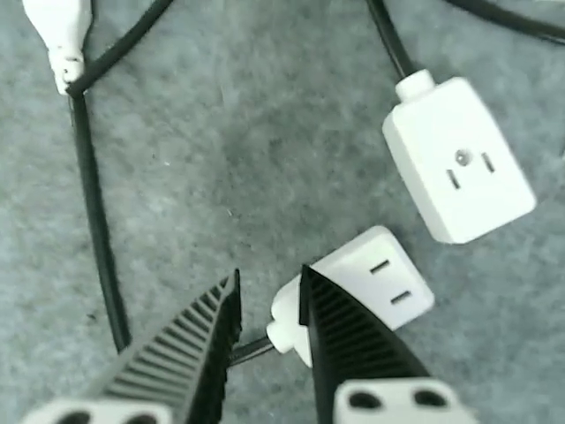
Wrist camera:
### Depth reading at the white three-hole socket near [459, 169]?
13 cm

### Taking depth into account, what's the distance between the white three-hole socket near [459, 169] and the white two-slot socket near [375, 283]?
5 cm

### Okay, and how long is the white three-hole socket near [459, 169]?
6 cm

